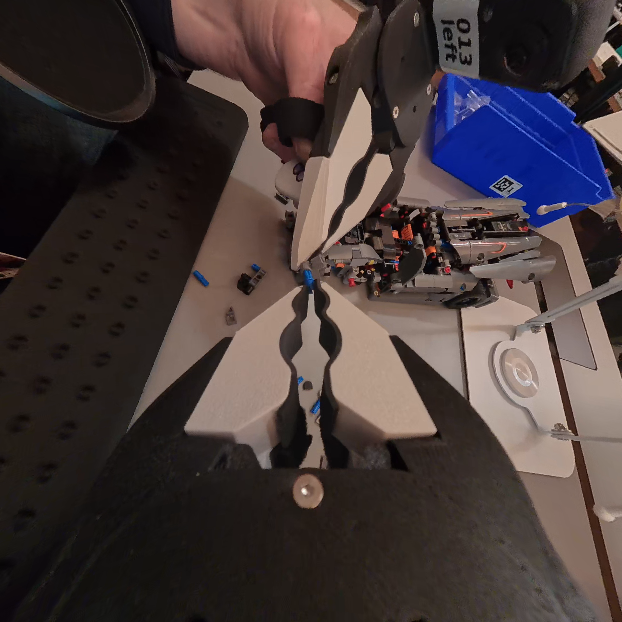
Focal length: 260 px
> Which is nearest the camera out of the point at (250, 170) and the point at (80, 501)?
The point at (80, 501).
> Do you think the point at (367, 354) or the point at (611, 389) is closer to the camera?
The point at (367, 354).
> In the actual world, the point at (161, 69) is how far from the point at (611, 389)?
76.2 centimetres.
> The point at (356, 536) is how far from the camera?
4.4 centimetres.
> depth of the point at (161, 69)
28.3 centimetres.
